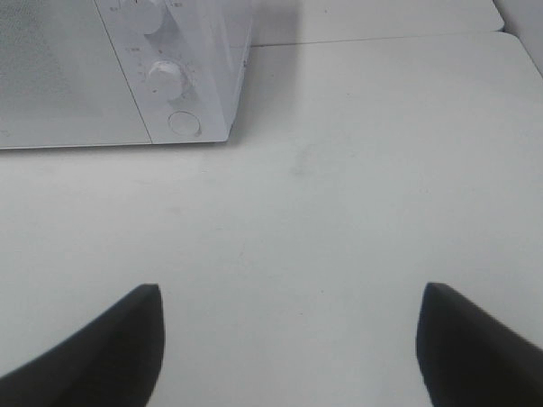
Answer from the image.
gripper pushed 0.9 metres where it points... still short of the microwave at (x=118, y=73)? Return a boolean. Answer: false
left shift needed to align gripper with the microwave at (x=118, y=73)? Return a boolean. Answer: true
